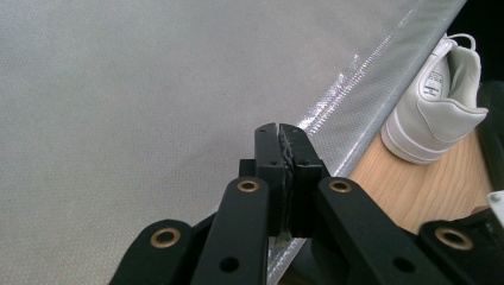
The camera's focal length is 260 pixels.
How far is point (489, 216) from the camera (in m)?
0.222
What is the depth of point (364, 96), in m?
0.123
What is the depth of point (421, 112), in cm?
29.7
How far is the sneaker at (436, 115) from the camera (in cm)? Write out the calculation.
Real size: about 14.7 cm
Edge pixels: (407, 159), (478, 56)
Size in the image = sqrt((478 - 407)^2 + (159 - 56)^2) = 125 px
Distance from the camera = focal length * real size / size in the image = 260 * 14.7 / 125 = 30.6 cm
